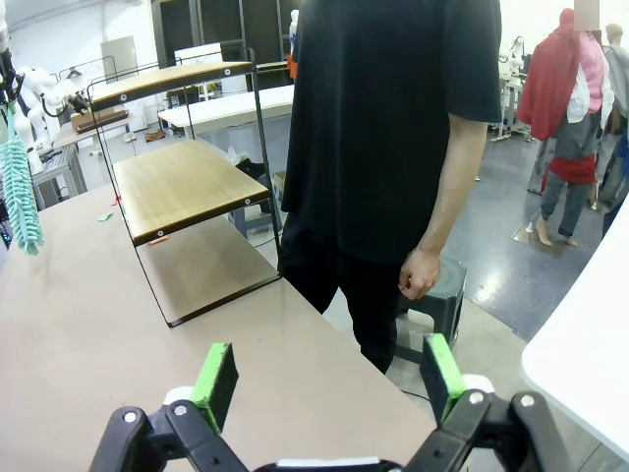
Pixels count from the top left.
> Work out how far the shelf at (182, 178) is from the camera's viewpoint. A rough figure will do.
57 centimeters
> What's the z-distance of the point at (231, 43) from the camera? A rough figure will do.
637 centimeters
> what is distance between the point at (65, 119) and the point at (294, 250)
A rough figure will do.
267 centimeters
